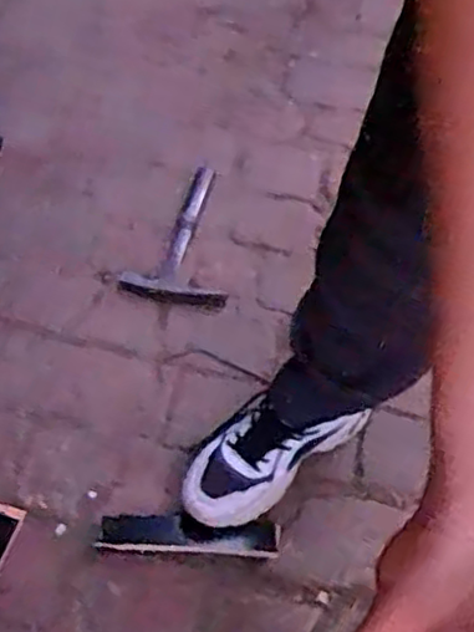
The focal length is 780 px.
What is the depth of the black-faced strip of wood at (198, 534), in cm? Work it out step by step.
Opposite edges: (99, 528), (279, 538)
Physical span ≈ 20.8 cm
Apparent span = √((279 − 99)² + (538 − 528)²) = 180 px
Depth = focal length × physical span ÷ apparent span = 780 × 20.8 ÷ 180 = 90.1 cm
